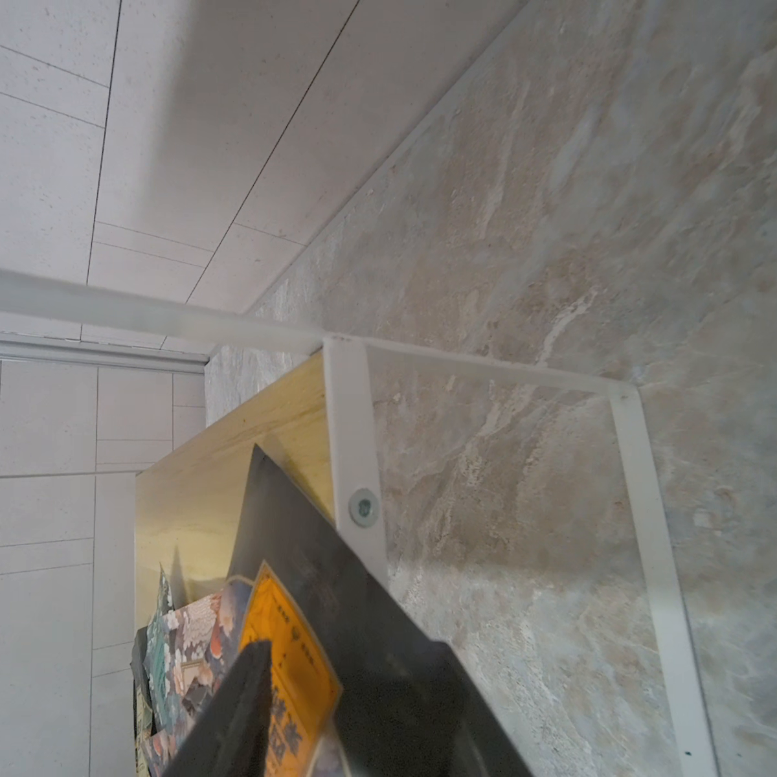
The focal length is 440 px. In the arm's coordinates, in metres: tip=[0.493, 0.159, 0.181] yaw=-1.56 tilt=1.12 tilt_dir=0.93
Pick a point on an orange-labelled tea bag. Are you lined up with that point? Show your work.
Orange-labelled tea bag: at (289, 647)
Spot straight below the gripper: (346, 660)
Error right in the picture: about -0.011 m
Error up in the picture: about 0.001 m
Picture right, in the arm's axes = (cos(yaw), sin(yaw)) = (cos(-1.56), sin(-1.56)) = (0.011, -1.000)
Picture up, in the arm's axes = (-sin(yaw), cos(yaw)) = (1.000, 0.011)
Move = error right * picture right + error up * picture up = -0.011 * (0.011, -1.000) + 0.001 * (1.000, 0.011) = (0.001, 0.011) m
Target = tip + move = (0.493, 0.159) + (0.001, 0.011) = (0.494, 0.170) m
Distance to move = sqrt(0.001^2 + 0.011^2) = 0.011 m
Lined up (within 0.02 m)? 0.011 < 0.02, so yes
